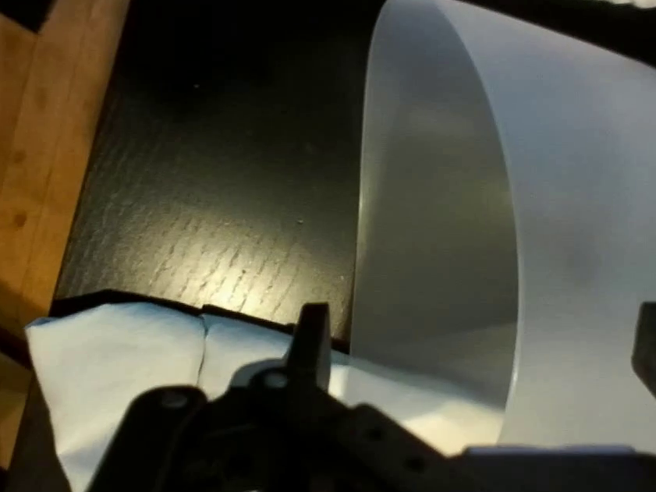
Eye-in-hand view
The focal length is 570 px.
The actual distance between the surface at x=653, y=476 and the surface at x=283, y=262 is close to 26.6 centimeters.
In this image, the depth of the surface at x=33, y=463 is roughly 35.4 centimeters.
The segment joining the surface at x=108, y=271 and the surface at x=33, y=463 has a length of 13.0 centimeters.
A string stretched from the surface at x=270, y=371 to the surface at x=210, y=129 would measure 22.0 centimeters.
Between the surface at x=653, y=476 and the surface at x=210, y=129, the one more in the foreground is the surface at x=653, y=476.
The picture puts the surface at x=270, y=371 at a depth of 11.9 centimeters.
